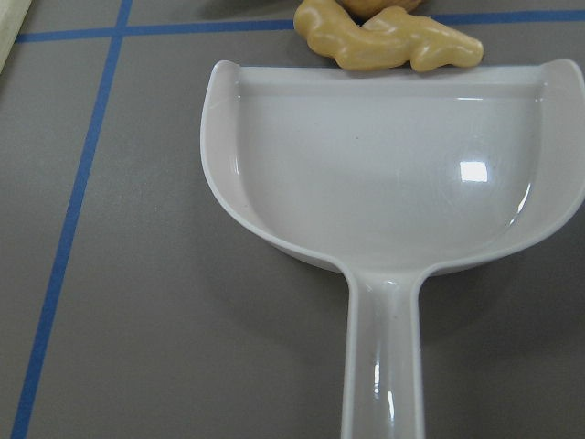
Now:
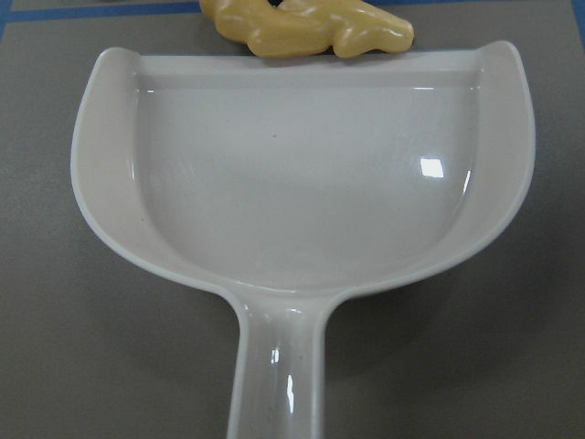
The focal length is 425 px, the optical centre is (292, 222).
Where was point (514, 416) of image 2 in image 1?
[568, 385]
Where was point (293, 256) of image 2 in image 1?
[374, 241]
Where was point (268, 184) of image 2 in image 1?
[352, 179]
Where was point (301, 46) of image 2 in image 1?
[382, 60]
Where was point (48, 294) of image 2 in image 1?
[166, 264]
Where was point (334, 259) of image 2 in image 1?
[410, 244]
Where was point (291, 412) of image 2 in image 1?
[385, 359]
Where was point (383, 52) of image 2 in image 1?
[454, 67]
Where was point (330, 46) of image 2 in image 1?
[407, 61]
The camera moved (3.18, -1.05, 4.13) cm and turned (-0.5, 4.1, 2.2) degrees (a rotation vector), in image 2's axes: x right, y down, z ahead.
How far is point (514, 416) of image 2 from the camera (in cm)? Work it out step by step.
In image 1: (568, 385)
Lens distortion: small
Corrected for the turn = (568, 385) rotated by (0.5, -4.1, -2.2) degrees = (531, 364)
Shift in y = 364 - 416 = -52 px
Pixels from centre = 364 - 222 = 142 px
Depth = (focal length · move down - pixels from centre · move ahead) / shift = (425 · (-1.05) - 142 · 4.13) / (-52) = (-446.25 - 586.46) / (-52) = -1032.71 / (-52) = 19.9 cm
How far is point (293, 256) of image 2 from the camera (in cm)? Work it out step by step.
In image 1: (374, 241)
Lens distortion: small
Corrected for the turn = (374, 241) rotated by (0.5, -4.1, -2.2) degrees = (343, 235)
Shift in x = 343 - 293 = 50 px
Pixels from centre = 343 - 292 = 51 px
Depth = (focal length · move right - pixels from centre · move ahead) / shift = (425 · 3.18 - 51 · 4.13) / 50 = (1351.5 - 210.63) / 50 = 1140.87 / 50 = 22.8 cm
